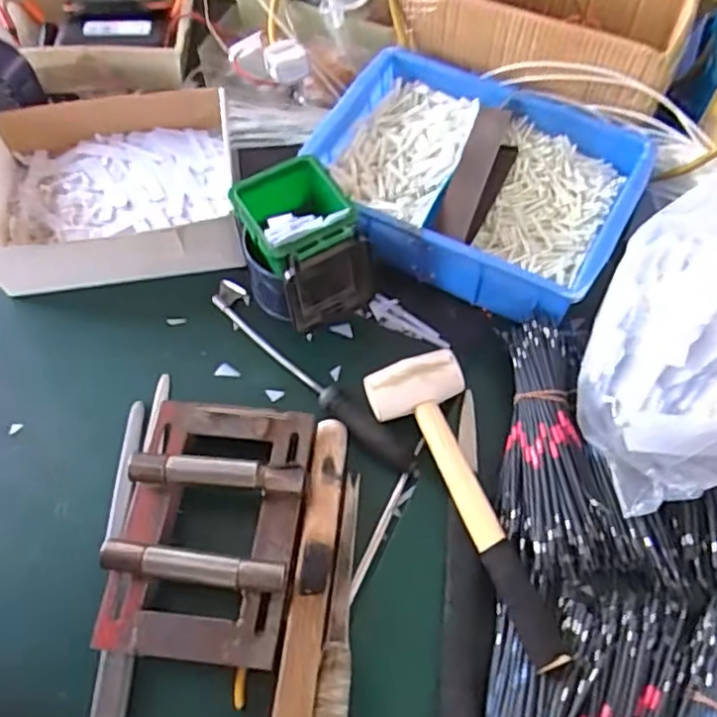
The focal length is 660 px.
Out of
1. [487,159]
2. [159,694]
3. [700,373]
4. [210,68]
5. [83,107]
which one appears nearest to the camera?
[700,373]

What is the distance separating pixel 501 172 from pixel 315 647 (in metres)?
0.452

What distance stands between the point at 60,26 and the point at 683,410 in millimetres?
814

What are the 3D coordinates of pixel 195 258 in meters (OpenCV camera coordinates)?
(-0.159, -0.097, 0.640)

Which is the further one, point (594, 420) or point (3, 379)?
point (3, 379)

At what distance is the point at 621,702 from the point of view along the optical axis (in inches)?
17.80

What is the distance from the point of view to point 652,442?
0.466m

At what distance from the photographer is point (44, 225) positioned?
0.653m

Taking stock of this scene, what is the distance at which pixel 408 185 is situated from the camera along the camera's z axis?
25.69 inches

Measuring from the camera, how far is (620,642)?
0.471 m

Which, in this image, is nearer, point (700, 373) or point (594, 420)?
point (700, 373)

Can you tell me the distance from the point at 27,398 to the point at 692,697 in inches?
23.10

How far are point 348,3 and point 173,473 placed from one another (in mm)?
519

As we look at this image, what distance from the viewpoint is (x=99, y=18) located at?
0.772 m

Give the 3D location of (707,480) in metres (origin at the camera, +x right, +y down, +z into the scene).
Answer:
(0.254, 0.089, 0.478)

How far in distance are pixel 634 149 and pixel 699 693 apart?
47.6 cm

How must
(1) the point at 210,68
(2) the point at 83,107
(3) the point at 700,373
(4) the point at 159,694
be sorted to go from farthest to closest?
(1) the point at 210,68, (2) the point at 83,107, (4) the point at 159,694, (3) the point at 700,373

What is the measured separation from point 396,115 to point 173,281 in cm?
28.5

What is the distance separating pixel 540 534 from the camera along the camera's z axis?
0.493m

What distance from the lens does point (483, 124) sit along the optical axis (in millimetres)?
601

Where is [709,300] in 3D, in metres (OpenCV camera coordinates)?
(0.225, -0.037, 0.422)

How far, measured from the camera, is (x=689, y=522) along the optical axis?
51.5 cm
